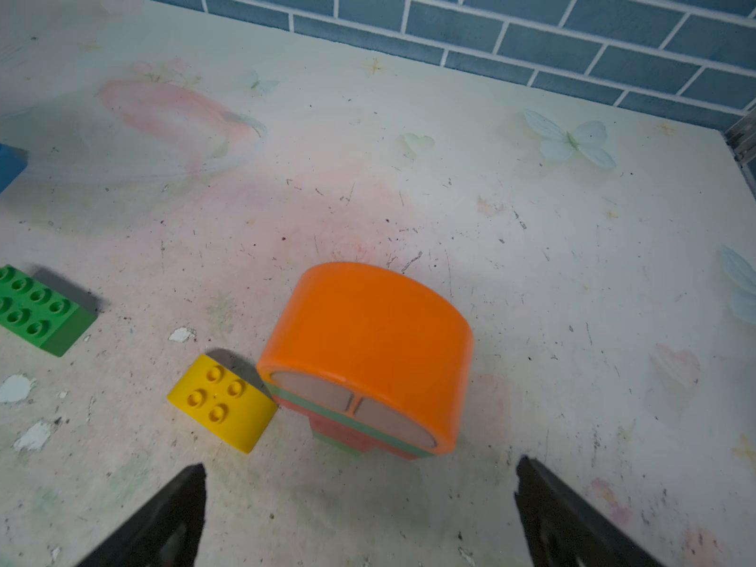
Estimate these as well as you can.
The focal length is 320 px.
How far apart are the fingertips and the top green brick? Roughly is fine. Tell me briefly.

My estimate: 261 millimetres.

